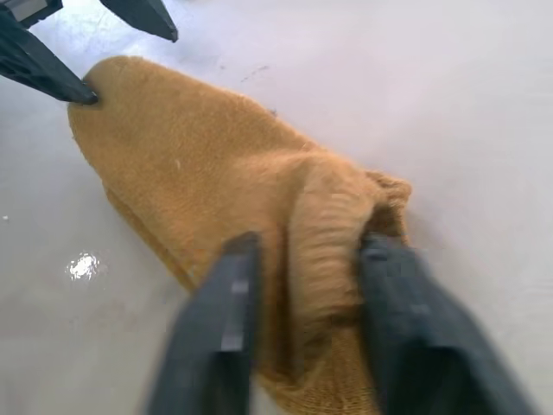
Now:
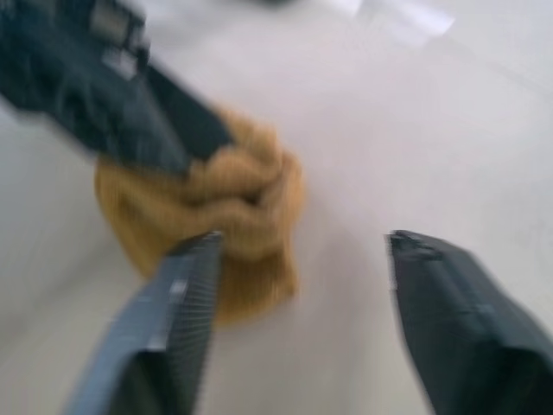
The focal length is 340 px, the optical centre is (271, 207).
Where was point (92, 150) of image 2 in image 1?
moved
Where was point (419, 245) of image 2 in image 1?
on the gripper
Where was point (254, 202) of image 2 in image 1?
moved
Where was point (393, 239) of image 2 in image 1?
on the gripper
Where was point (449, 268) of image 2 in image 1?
on the gripper
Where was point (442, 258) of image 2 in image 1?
on the gripper
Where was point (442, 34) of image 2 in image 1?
out of view
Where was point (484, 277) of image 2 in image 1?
on the gripper
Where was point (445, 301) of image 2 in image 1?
on the gripper
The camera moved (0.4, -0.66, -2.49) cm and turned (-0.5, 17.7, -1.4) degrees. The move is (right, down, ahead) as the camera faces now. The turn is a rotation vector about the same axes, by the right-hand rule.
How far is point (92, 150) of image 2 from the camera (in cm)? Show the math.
Match in image 1: it moved, so can't triangulate
Depth by eye ≈ 11.3 cm
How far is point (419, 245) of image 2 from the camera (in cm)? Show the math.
Match in image 1: it moves with the camera, so can't triangulate
Depth by eye ≈ 8.6 cm
